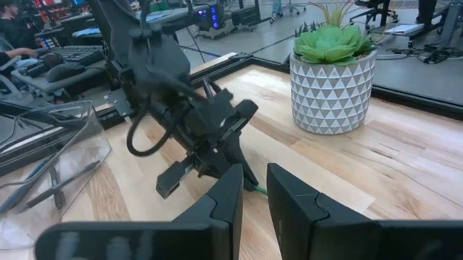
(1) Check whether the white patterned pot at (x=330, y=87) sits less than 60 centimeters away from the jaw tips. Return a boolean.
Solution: true
